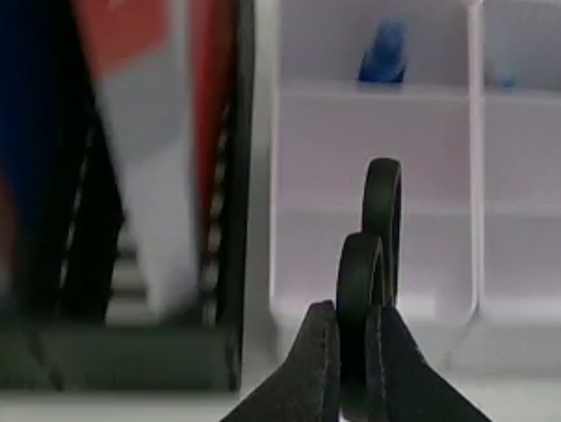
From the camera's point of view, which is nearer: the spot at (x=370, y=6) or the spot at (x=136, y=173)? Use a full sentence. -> Between the spot at (x=136, y=173) and the spot at (x=370, y=6), the nearer to the camera turns out to be the spot at (x=136, y=173).
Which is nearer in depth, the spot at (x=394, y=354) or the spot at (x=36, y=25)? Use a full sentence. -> Comparing how far the spot at (x=394, y=354) and the spot at (x=36, y=25) are from the camera, the nearer is the spot at (x=394, y=354).
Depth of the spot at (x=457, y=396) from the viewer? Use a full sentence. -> The estimated depth of the spot at (x=457, y=396) from the camera is 9.4 cm.
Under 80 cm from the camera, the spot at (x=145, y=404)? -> yes
